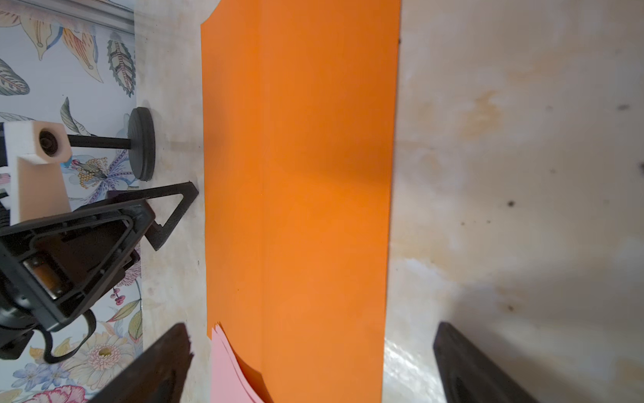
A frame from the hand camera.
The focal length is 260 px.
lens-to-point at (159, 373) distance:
78 mm
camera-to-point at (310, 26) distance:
139 mm
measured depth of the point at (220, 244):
235 mm
